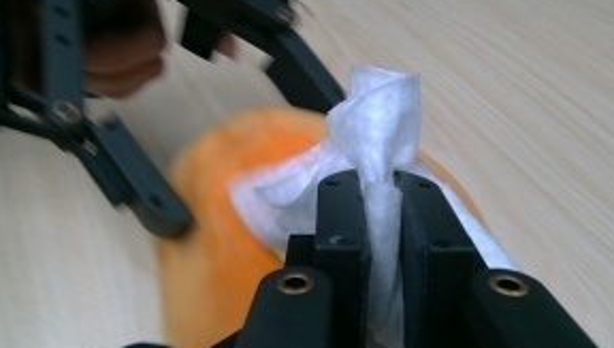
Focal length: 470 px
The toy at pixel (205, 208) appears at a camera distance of 124 millimeters.
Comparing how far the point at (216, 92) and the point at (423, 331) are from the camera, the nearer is the point at (423, 331).
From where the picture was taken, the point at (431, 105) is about 314 millimeters away.
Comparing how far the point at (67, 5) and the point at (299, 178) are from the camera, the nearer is the point at (299, 178).
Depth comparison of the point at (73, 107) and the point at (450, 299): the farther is the point at (73, 107).
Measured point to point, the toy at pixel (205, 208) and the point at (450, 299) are 72 millimeters apart.
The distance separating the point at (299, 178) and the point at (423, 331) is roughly 49 millimeters.
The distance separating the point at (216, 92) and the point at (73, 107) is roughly 190 millimeters.
